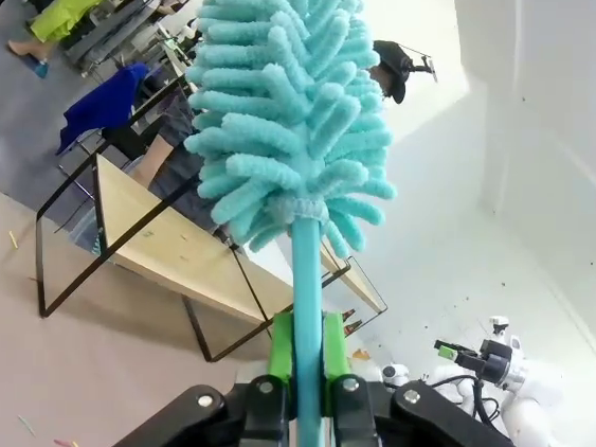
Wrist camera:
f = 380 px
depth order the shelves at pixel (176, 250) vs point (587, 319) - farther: Point (587, 319).
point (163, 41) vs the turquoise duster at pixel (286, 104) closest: The turquoise duster at pixel (286, 104).
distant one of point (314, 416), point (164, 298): Point (164, 298).
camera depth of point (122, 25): 331 centimetres.
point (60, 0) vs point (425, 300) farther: Point (425, 300).
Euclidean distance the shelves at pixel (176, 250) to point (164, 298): 23 centimetres.
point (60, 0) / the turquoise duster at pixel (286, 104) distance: 301 centimetres.
